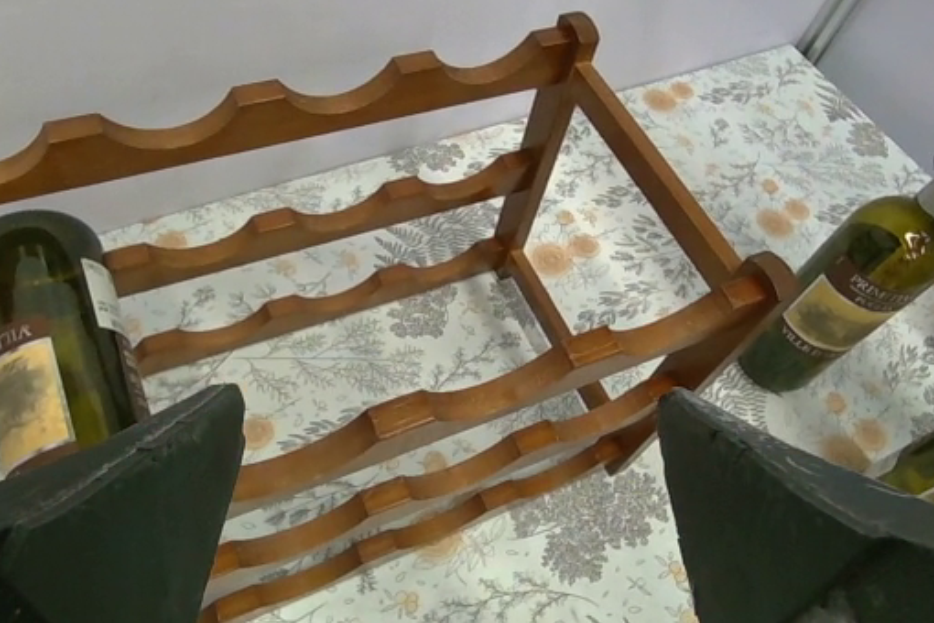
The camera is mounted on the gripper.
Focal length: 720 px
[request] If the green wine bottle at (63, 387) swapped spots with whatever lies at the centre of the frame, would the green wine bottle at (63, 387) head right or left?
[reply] right
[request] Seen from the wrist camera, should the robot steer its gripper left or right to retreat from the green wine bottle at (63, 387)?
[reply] right
